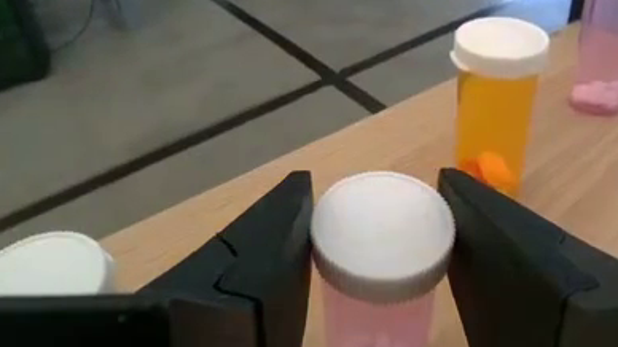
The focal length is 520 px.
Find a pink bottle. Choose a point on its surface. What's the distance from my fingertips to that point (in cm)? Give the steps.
Where the fingertips would meet: pixel (375, 195), depth ~ 11.0 cm
Pink bottle: pixel (383, 228), depth ~ 9.0 cm
Forward = object depth - fingertip depth = 9.0 - 11.0 = -2.0 cm
Right of the fingertips ~ 0.0 cm
Down from the fingertips ~ 0.2 cm
Distance = sqrt(forward**2 + right**2 + down**2) = sqrt((-2.0)**2 + 0.0**2 + 0.2**2) = 2.0 cm
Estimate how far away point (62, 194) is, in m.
1.65
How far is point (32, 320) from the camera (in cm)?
3.6
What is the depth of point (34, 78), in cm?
232.2
